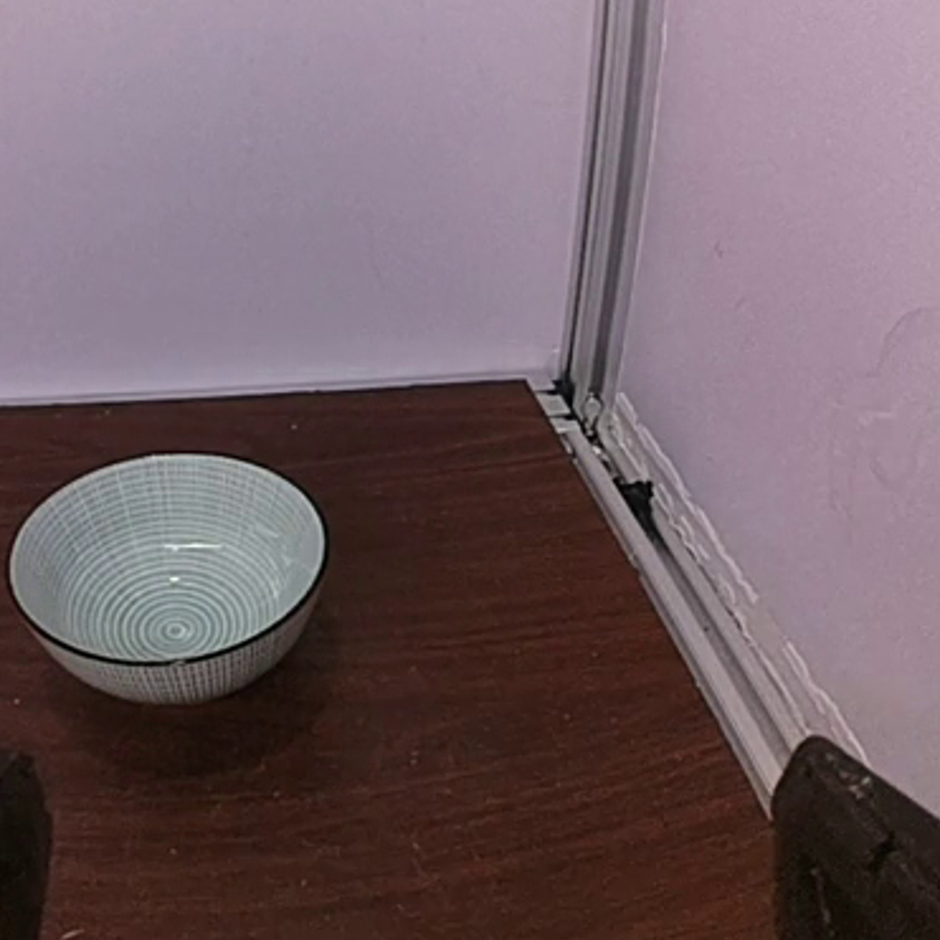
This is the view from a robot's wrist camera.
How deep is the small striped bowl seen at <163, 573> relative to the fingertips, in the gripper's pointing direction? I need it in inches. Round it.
7 in
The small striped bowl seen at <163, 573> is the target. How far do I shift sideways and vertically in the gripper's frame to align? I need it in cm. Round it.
9 cm to the left, 11 cm down
